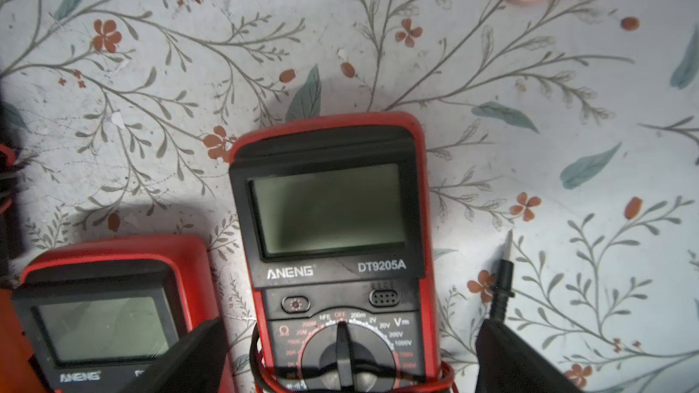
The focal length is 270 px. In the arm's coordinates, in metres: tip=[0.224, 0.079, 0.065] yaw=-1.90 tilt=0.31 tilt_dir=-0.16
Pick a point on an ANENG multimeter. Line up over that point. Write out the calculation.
ANENG multimeter: at (329, 179)
Spot straight below the gripper: (360, 290)
Error right in the picture ≈ -0.014 m
Error up in the picture ≈ 0.047 m
Picture right, in the arm's axes = (cos(yaw), sin(yaw)) = (cos(-1.90), sin(-1.90)) = (-0.323, -0.946)
Picture up, in the arm's axes = (-sin(yaw), cos(yaw)) = (0.946, -0.323)
Move = error right × picture right + error up × picture up = -0.014 × (-0.323, -0.946) + 0.047 × (0.946, -0.323) = (0.049, -0.002) m
New position = tip + move = (0.224, 0.079) + (0.049, -0.002) = (0.273, 0.077) m
Length of the move = √(0.049² + (-0.002)²) = 0.049 m
Lined up already (within 0.02 m)? 0.049 ≥ 0.02, so no
